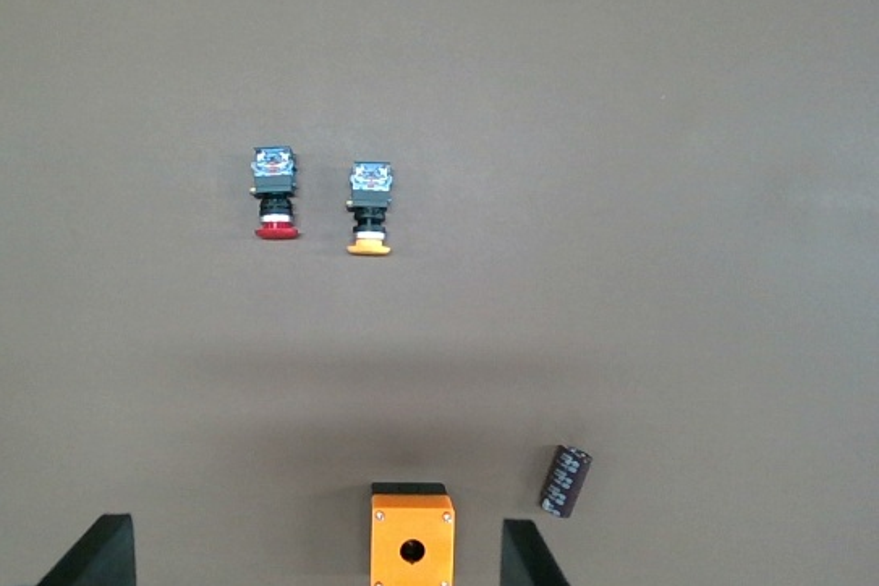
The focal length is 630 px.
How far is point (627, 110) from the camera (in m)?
0.57
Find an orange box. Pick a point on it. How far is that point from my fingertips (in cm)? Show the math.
Where the fingertips would meet: at (323, 534), depth ≈ 16.4 cm
Orange box: at (413, 513), depth ≈ 54.3 cm
Forward = object depth - fingertip depth = 54.3 - 16.4 = 37.9 cm
Right of the fingertips ≈ 5.3 cm
Down from the fingertips ≈ 12.0 cm
Distance = √(forward² + right² + down²) = √(37.9² + 5.3² + 12.0²) = 40.1 cm
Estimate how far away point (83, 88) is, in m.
0.57
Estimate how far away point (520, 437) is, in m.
0.60
